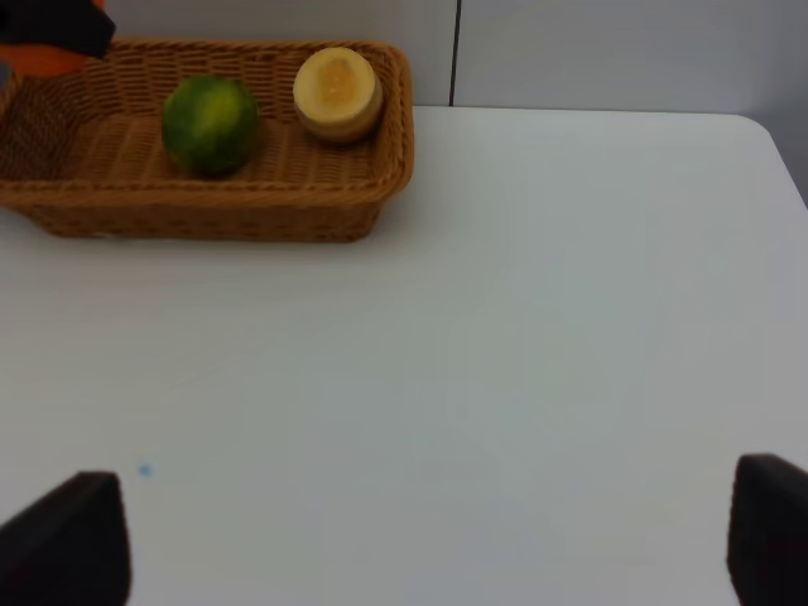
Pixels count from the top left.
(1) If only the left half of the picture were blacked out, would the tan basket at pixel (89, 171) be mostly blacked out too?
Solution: Yes.
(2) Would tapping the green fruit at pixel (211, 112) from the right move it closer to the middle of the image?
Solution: No.
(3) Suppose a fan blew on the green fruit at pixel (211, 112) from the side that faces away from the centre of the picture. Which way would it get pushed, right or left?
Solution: Right.
